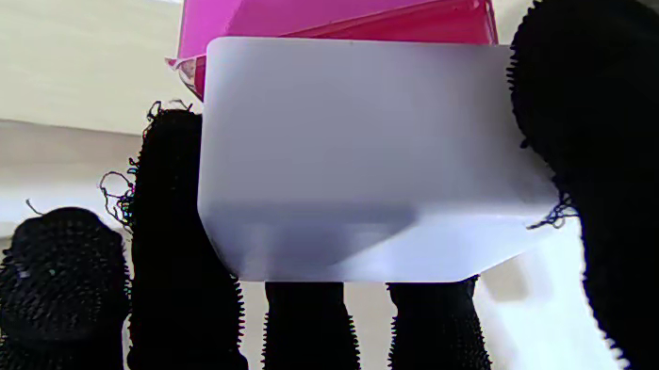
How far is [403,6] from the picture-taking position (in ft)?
0.38

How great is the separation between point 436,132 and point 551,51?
2.2cm

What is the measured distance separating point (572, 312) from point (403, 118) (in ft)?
2.32

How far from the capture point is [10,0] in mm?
320

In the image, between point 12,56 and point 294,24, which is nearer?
point 294,24

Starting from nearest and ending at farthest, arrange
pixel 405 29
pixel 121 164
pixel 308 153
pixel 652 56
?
pixel 652 56
pixel 308 153
pixel 405 29
pixel 121 164

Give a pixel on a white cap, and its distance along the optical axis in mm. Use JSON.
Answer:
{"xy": [367, 137], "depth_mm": 90}

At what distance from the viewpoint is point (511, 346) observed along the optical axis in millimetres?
632

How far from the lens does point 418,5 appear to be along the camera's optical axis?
114 millimetres

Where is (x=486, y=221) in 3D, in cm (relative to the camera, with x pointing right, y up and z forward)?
(2.7, -0.6, 8.9)

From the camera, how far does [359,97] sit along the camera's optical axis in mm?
93

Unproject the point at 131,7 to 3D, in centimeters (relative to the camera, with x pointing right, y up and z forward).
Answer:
(-13.2, 11.9, 33.8)

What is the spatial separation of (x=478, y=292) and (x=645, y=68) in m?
0.61

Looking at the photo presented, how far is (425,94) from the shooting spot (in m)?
0.09

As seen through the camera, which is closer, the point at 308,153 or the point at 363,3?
the point at 308,153

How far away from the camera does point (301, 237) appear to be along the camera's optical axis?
95 mm

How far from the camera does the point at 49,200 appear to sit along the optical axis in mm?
494

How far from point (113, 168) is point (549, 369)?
0.56 metres
